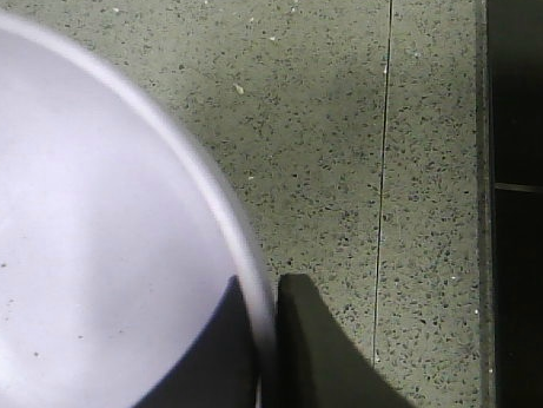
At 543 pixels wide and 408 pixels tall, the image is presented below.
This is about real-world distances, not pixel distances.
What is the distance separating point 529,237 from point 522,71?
10.8 centimetres

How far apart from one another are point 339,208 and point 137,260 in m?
0.19

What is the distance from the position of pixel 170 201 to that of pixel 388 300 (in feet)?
0.64

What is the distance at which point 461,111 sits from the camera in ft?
1.14

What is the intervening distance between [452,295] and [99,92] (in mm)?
231

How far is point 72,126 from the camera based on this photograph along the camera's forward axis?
0.14 meters

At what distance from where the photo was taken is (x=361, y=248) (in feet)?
1.05

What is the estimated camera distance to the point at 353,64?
1.197 feet

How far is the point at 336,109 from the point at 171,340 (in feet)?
0.77

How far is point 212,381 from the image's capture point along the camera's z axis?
79 mm

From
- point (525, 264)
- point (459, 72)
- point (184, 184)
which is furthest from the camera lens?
point (459, 72)

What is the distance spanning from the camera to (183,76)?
36.8cm

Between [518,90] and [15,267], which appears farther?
[518,90]

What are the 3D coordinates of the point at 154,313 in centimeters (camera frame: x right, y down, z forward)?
(-2.9, 2.7, 14.8)

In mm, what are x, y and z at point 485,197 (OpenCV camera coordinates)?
(120, -4, 328)

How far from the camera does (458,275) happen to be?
12.31 inches

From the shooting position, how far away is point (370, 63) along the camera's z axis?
1.196 ft

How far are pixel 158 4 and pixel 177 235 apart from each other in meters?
0.29

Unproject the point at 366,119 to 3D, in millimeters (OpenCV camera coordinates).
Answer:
(58, -51, 349)

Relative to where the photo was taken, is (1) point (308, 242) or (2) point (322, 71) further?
(2) point (322, 71)

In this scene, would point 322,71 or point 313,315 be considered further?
point 322,71

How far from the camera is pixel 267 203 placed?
1.090 ft

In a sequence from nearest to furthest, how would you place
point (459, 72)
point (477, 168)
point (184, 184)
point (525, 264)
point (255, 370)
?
1. point (255, 370)
2. point (184, 184)
3. point (525, 264)
4. point (477, 168)
5. point (459, 72)
